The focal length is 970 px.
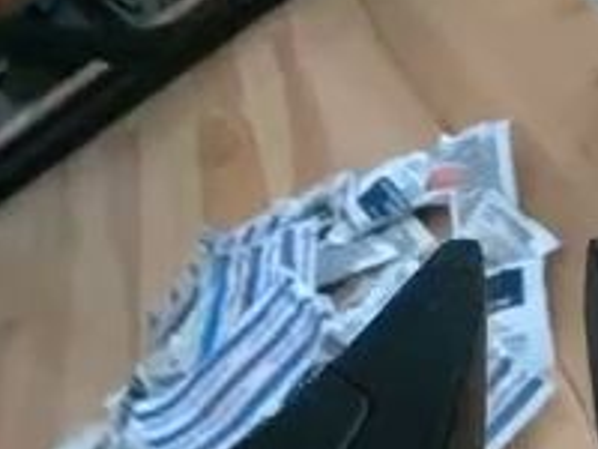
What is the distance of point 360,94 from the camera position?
558mm

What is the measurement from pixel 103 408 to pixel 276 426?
43.6cm

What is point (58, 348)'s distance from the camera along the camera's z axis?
1.850ft

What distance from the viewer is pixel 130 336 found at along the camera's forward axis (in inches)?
20.61

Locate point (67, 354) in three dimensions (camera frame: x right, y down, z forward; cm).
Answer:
(-11.9, 6.7, 55.0)

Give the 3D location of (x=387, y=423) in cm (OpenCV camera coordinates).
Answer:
(0.6, 1.3, 6.8)

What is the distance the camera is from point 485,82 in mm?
477

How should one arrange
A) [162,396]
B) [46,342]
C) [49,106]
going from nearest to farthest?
[162,396] → [46,342] → [49,106]

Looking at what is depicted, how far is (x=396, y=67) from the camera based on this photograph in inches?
21.86

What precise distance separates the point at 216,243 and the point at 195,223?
9.1 centimetres

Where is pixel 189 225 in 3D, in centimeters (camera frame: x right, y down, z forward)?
(-5.9, 0.0, 57.2)

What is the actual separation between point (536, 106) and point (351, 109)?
14.2 cm

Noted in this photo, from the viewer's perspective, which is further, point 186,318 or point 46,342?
point 46,342

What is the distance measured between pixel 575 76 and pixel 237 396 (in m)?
0.21

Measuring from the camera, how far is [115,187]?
27.16 inches

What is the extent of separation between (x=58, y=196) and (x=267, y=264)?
1.224ft

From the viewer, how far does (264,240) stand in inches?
17.71

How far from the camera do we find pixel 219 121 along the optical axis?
66.0 centimetres

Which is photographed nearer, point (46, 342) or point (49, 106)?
point (46, 342)

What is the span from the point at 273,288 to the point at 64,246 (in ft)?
0.99

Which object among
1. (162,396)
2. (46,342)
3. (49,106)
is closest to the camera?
(162,396)

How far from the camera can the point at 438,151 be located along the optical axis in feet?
1.47
